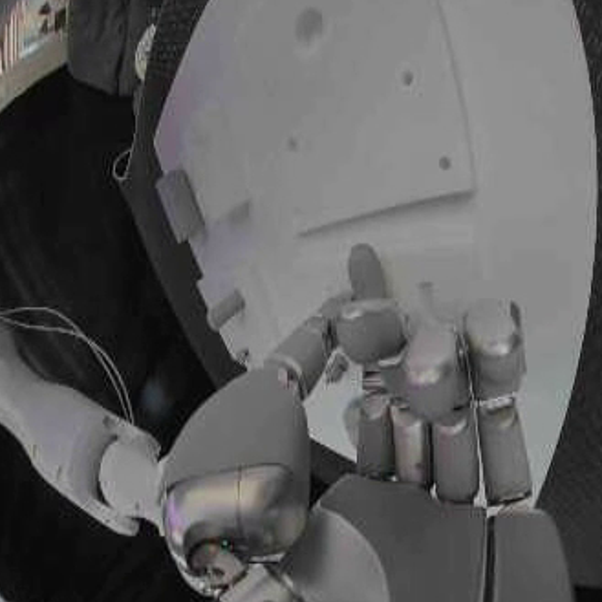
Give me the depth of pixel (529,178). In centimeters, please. Around 6 cm.
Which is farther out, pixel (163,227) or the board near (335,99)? Pixel (163,227).
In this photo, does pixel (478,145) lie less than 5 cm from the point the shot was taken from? No.
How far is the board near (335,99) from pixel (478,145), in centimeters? Around 7 cm.
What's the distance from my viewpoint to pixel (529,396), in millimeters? Around 92 mm.
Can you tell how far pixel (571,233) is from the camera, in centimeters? Around 6 cm.
